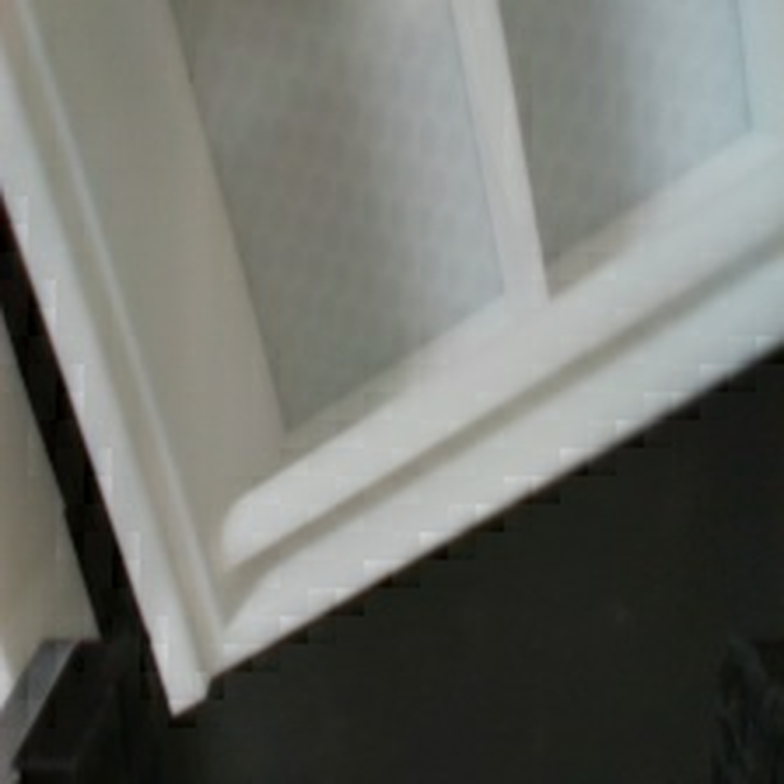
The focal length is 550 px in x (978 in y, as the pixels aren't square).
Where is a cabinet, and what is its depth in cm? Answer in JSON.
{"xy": [386, 211], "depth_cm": 13.9}
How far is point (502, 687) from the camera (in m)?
0.164
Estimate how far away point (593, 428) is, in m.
0.090
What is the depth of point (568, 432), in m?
0.091
